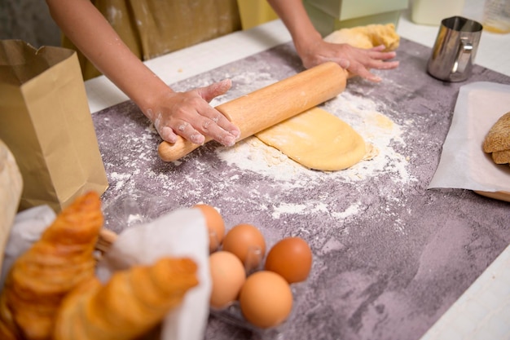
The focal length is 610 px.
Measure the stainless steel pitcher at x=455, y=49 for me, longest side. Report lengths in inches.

4.3 in

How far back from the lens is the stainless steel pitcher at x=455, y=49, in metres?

0.995 m

